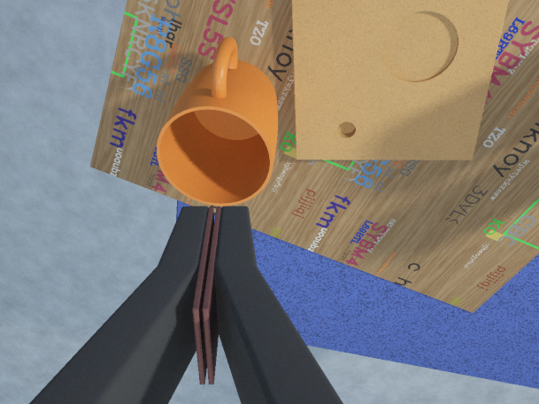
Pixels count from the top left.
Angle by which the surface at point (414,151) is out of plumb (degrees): 90°
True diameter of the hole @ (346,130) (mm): 15mm
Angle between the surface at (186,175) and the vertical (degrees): 0°
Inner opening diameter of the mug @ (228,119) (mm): 76mm
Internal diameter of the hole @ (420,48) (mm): 52mm
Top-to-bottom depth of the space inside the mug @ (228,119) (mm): 82mm
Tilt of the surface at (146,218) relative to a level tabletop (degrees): 0°
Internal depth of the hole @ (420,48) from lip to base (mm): 3mm
